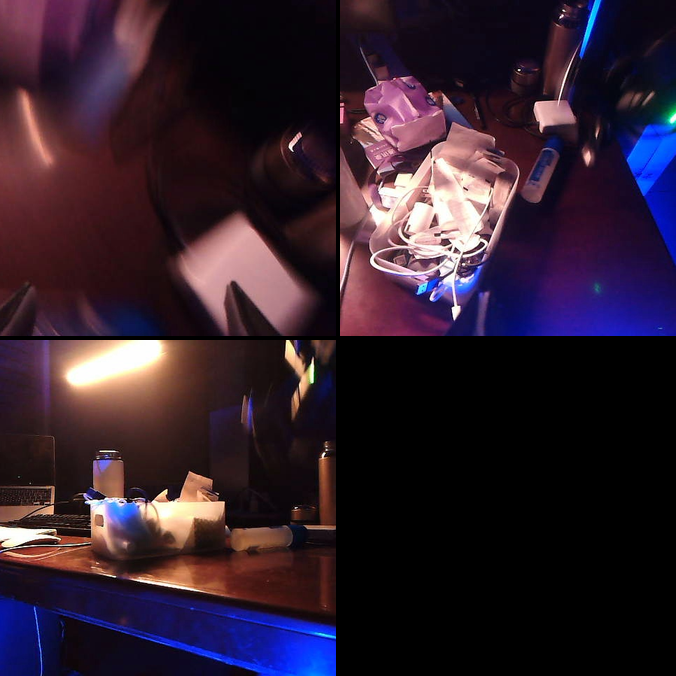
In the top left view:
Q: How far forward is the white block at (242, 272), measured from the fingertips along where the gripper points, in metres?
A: In the pointing direction, the distance still to close between the jaws and the white block at (242, 272) is 0.12 m.
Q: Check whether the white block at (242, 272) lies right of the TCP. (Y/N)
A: Y.
